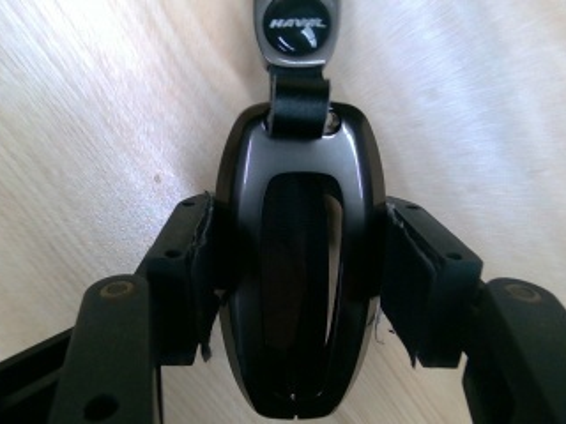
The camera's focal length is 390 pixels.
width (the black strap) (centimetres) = 1.1
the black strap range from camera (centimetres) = 7.2
